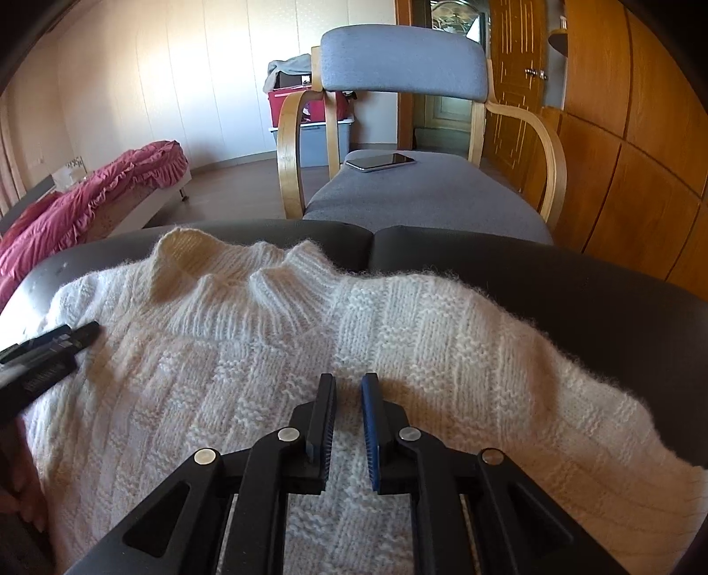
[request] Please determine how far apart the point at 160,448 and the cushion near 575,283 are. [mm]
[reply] I'd say 336 millimetres.
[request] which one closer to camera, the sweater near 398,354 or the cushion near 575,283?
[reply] The sweater is closest.
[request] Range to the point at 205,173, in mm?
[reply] Maybe 2032 millimetres.
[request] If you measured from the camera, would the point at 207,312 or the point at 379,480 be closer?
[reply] The point at 379,480 is closest.
